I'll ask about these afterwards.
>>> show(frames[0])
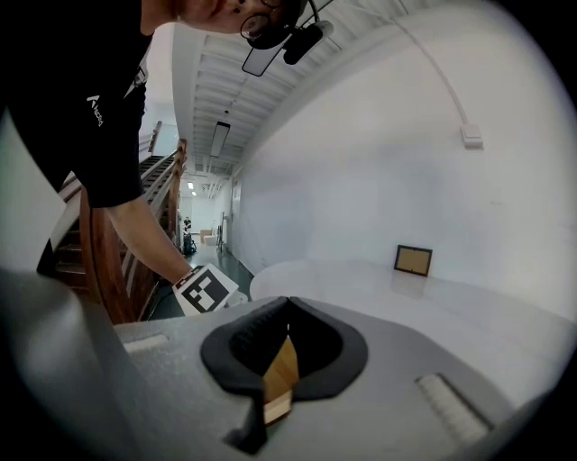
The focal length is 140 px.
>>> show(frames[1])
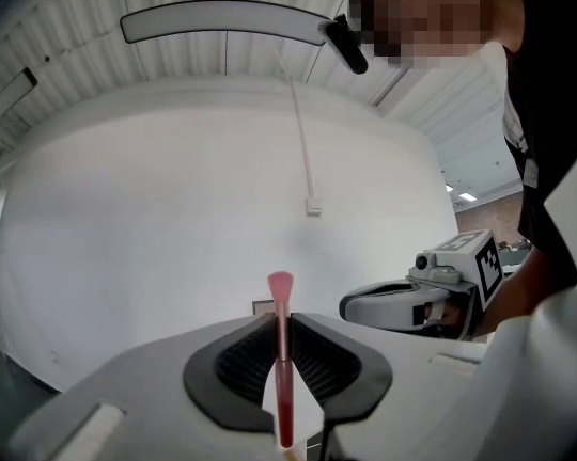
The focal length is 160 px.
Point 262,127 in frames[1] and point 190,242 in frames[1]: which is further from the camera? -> My answer is point 262,127 in frames[1].
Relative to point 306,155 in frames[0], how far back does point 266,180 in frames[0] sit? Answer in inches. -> Estimated 26.1 in.
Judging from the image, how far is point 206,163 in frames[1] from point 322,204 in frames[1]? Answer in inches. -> Straight line: 29.6 in.
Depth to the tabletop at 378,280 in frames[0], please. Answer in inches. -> 17.5 in, roughly.
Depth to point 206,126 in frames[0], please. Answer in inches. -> Estimated at 81.9 in.
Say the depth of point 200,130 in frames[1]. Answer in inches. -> 35.7 in from the camera.
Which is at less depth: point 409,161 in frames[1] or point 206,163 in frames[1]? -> Point 206,163 in frames[1] sits closer.
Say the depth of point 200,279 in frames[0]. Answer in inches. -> That's 6.9 in.
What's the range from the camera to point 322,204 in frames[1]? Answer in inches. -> Its depth is about 38.9 in.
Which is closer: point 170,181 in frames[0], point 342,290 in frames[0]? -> Point 342,290 in frames[0] is nearer.
